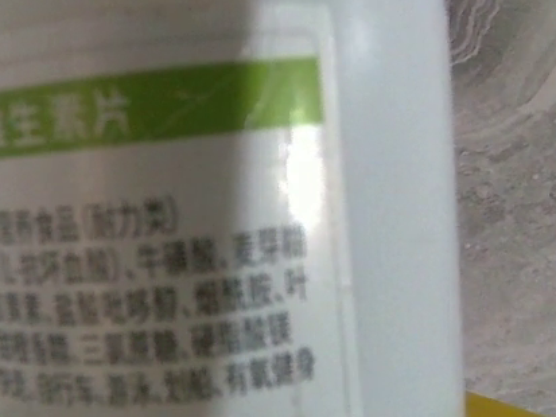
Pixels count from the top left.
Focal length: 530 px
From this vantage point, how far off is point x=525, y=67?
It's roughly 11.0 cm from the lens.
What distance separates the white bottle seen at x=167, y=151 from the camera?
It's about 4.2 cm away.
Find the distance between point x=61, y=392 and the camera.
That's 4.3 cm.
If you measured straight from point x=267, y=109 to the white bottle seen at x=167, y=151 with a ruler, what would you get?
About 0.9 cm, straight-line.
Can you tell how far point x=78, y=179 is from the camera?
I'd say 4.1 cm.
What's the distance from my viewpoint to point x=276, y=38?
Estimated at 4.3 cm.
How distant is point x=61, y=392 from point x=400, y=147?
Straight line: 3.7 cm.
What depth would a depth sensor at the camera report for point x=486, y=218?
It's about 13.4 cm away.
